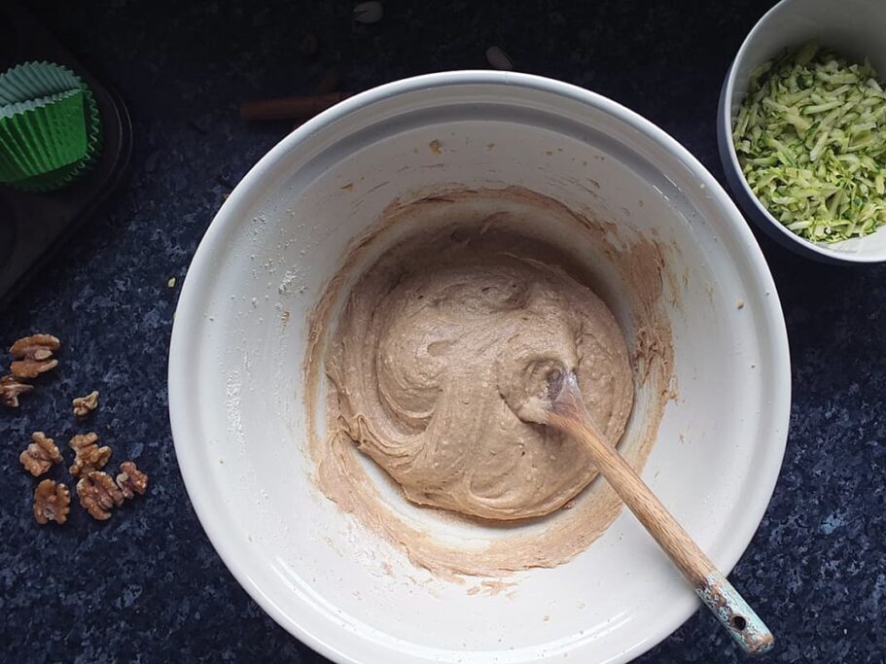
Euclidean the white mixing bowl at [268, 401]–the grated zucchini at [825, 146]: 0.328 meters
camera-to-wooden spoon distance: 0.633 meters
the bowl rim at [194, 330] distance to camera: 0.628 meters
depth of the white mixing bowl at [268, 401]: 0.676 meters
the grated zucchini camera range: 0.719 meters
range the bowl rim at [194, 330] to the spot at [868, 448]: 0.378 meters
